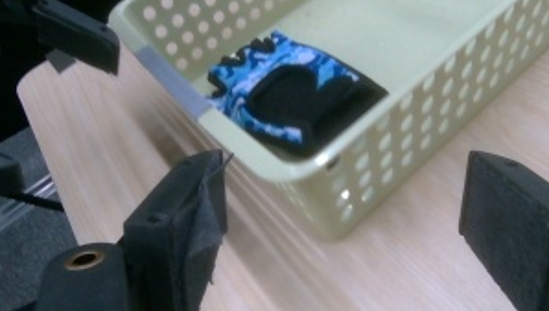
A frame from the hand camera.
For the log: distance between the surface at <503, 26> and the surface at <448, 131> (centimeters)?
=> 6.3 cm.
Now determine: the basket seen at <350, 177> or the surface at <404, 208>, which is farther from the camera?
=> The surface at <404, 208>.
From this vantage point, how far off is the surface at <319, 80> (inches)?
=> 10.5 in.
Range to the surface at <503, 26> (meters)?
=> 0.189 m.
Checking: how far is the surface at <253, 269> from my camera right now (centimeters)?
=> 22.7 cm.
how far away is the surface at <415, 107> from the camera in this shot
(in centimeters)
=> 18.1 cm.
